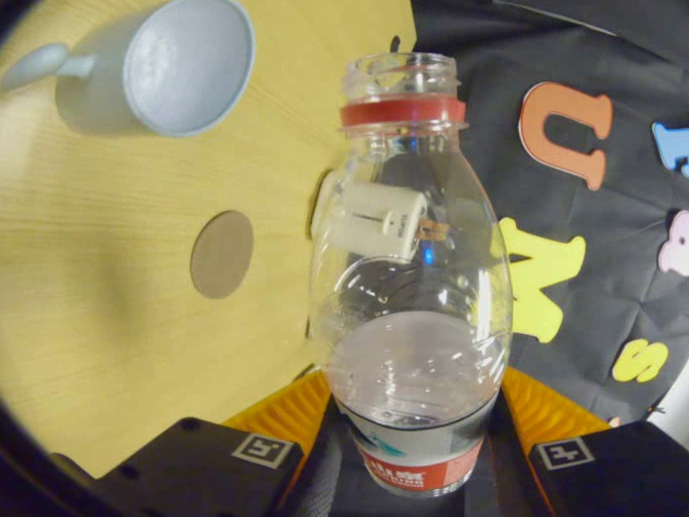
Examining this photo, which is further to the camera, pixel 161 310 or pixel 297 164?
pixel 297 164

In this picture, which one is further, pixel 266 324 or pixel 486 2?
pixel 486 2

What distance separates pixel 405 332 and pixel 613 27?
121.8 cm

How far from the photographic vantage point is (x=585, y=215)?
2.297 ft

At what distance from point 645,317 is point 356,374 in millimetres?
1130

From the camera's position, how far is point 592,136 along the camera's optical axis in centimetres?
66.1

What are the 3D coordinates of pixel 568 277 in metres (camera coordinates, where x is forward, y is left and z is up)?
(0.730, -0.596, -0.070)

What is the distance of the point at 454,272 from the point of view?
0.08m

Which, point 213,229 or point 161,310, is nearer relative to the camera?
point 161,310

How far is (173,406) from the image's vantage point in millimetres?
334

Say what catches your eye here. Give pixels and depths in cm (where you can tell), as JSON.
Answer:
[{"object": "white cup", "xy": [174, 69]}, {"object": "table", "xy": [100, 288]}, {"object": "round brown coaster", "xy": [223, 255], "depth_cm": 39.1}]

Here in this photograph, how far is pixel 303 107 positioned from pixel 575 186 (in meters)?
0.73

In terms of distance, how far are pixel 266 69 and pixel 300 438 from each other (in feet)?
1.35

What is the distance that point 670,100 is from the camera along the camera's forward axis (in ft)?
1.79

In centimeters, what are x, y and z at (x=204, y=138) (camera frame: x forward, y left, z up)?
(29.7, 15.3, 13.6)

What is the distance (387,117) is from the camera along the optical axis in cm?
7.4

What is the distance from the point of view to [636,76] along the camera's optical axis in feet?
1.84

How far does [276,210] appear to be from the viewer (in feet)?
1.56
